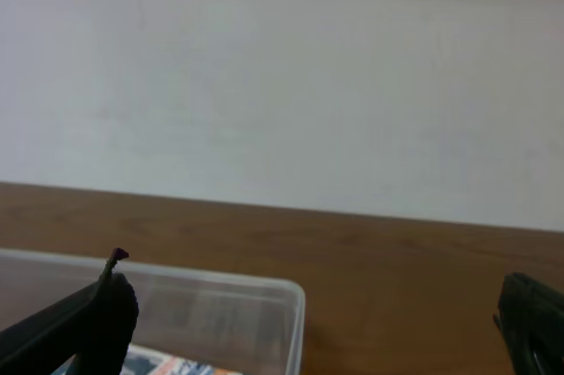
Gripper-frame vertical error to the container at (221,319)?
17.5 cm down
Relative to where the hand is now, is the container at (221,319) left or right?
Left
